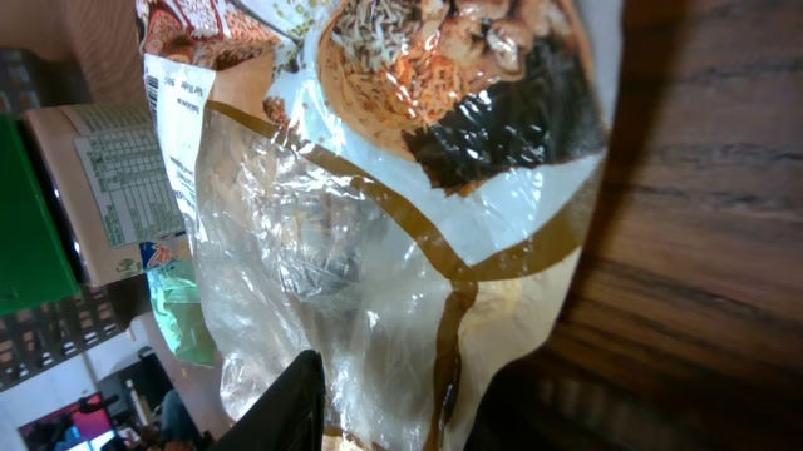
end-effector offset to the packet at <394, 187>:
left by 0.0 cm, then up by 4.5 cm, then forward by 0.2 cm
